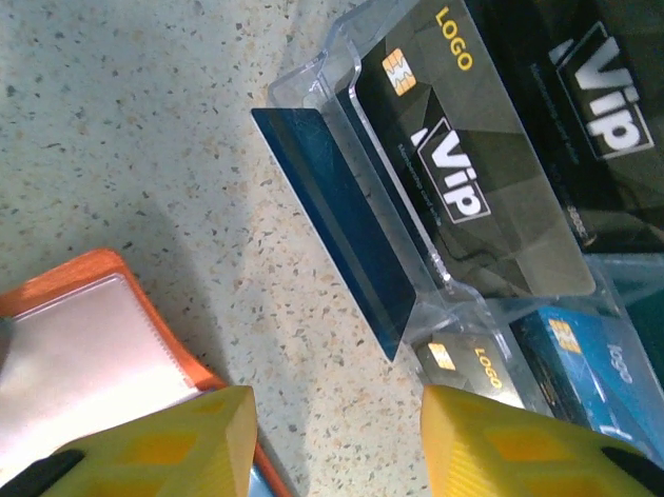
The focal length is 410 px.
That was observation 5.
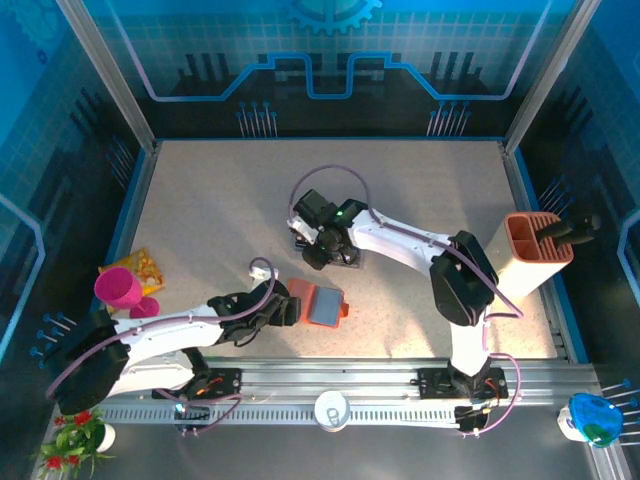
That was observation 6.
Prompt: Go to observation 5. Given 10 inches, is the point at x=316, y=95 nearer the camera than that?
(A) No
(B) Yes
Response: (B) Yes

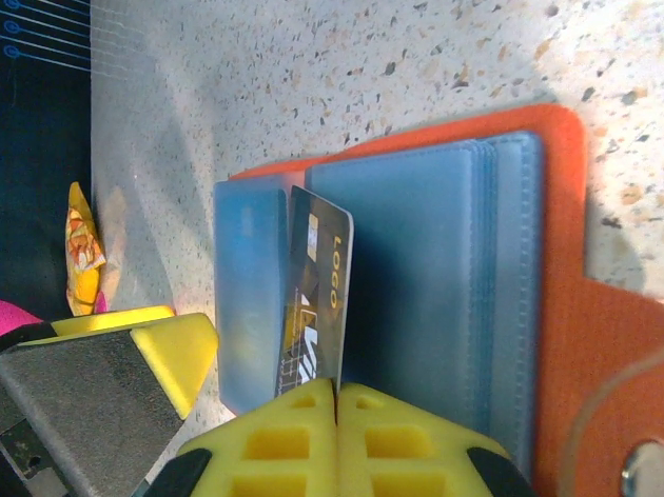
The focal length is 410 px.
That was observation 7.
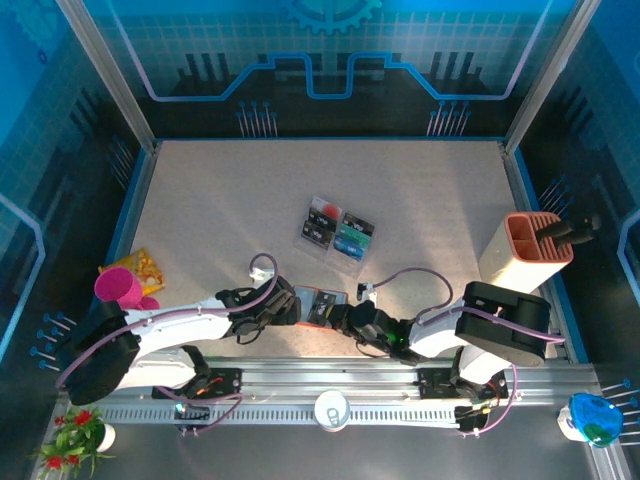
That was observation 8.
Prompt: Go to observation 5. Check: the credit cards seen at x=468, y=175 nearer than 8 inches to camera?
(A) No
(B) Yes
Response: (B) Yes

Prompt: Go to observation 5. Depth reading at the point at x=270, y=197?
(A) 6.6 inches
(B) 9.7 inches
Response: (A) 6.6 inches

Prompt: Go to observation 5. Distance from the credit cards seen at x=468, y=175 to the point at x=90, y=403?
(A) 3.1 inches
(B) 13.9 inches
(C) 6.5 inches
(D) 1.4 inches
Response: (C) 6.5 inches

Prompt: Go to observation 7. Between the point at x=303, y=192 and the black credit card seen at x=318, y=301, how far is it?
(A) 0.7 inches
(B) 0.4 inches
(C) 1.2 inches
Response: (C) 1.2 inches

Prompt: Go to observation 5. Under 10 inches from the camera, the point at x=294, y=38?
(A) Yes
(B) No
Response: (A) Yes

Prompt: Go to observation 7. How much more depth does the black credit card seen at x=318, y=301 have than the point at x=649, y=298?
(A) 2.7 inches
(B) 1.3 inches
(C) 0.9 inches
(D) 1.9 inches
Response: (B) 1.3 inches

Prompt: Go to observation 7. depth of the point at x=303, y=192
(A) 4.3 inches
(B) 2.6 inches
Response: (A) 4.3 inches

